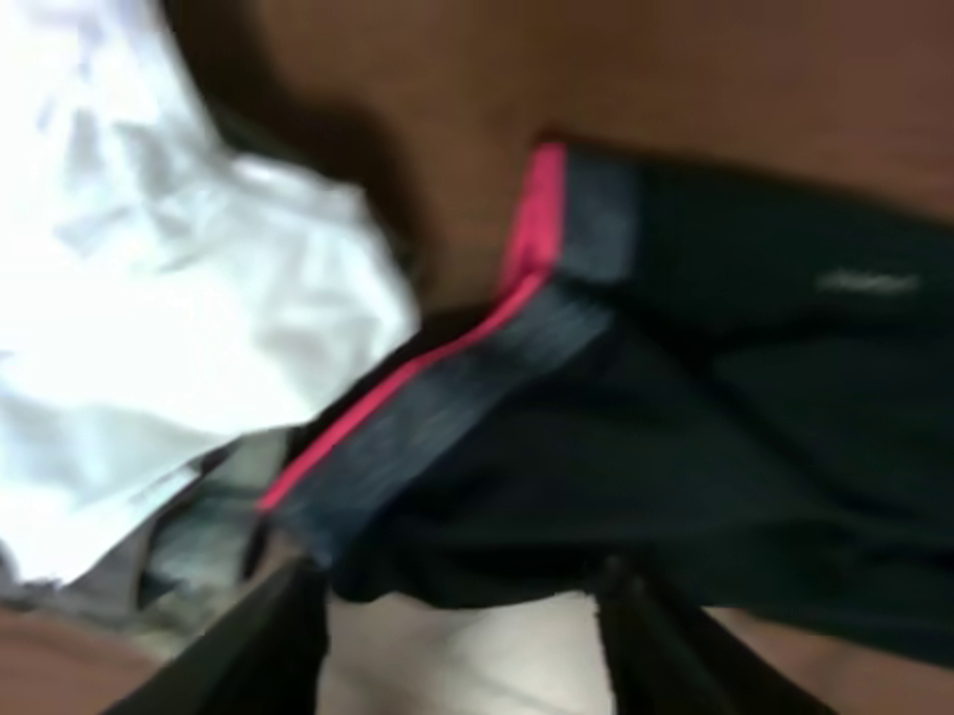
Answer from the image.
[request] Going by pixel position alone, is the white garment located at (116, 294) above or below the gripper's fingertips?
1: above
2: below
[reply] 1
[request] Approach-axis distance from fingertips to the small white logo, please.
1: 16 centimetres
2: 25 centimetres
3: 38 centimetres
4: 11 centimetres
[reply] 2
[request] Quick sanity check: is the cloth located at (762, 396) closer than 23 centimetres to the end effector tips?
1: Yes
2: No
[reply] 2
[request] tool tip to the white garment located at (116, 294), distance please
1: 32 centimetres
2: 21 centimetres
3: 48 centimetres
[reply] 2
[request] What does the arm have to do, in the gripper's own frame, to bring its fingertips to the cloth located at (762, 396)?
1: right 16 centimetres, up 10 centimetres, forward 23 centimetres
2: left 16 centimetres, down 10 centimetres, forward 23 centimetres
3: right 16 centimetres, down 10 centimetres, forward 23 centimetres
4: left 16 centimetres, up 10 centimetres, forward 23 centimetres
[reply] 3
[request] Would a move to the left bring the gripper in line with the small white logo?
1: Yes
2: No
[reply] 2
